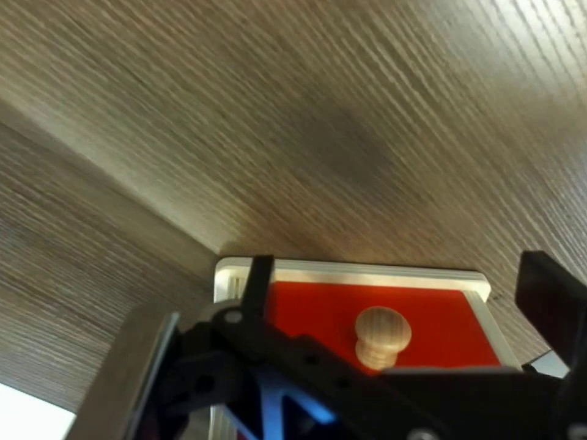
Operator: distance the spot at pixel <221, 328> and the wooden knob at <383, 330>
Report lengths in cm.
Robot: 10.2
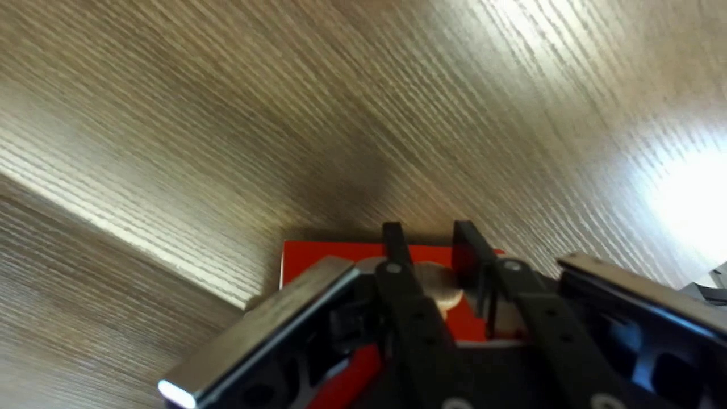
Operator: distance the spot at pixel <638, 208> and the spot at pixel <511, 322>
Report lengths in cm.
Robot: 17.3
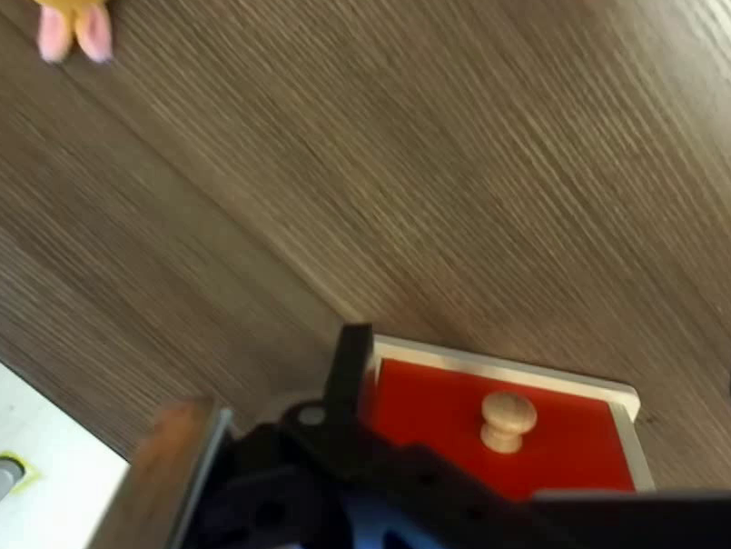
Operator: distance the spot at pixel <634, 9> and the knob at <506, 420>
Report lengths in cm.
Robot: 17.9
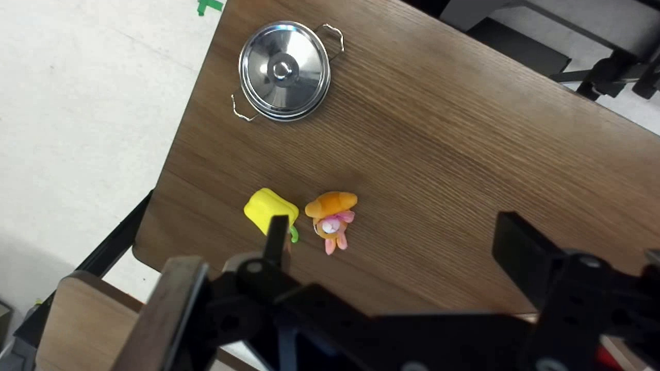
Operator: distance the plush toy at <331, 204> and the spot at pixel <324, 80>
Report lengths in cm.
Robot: 14.2
